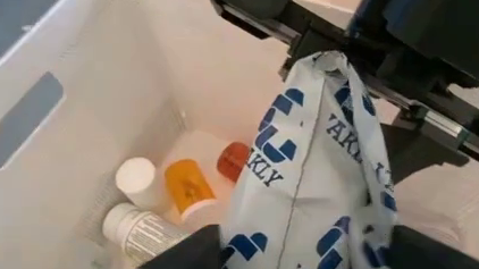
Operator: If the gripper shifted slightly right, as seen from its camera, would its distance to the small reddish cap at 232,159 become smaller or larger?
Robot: Larger.
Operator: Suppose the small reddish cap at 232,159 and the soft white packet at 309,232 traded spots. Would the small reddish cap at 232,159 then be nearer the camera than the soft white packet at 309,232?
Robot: Yes.
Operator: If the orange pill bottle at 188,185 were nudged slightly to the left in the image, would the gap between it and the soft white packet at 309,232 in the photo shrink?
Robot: No.
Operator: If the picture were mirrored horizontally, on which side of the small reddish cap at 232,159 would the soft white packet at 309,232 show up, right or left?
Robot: Left.
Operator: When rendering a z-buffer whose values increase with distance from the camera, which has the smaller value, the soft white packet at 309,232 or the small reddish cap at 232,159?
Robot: The soft white packet.
